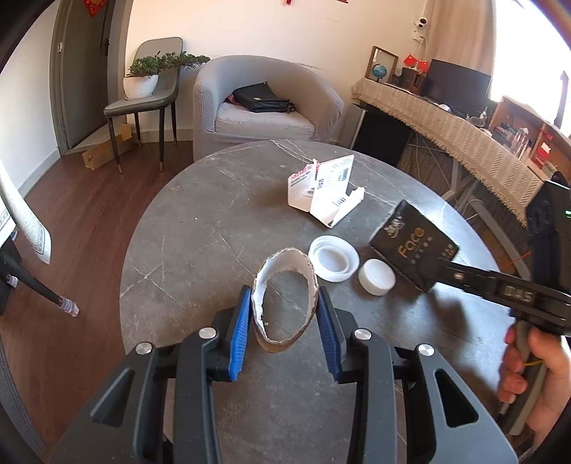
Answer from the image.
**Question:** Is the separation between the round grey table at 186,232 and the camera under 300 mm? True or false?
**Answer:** true

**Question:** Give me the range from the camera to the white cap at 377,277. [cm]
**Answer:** From the viewpoint of this photo, the white cap at 377,277 is 16.4 cm away.

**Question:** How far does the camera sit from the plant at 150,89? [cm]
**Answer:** The distance from the camera to the plant at 150,89 is 88.5 cm.

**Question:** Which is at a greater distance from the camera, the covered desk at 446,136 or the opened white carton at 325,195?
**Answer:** Of the covered desk at 446,136 and the opened white carton at 325,195, the more distant from the viewpoint is the covered desk.

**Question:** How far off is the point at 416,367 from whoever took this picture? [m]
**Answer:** Along the camera's viewing axis, the point at 416,367 is 0.058 m out.

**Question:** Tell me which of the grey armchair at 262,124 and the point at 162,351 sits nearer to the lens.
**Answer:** Of the grey armchair at 262,124 and the point at 162,351, the camera is closer to the point at 162,351.

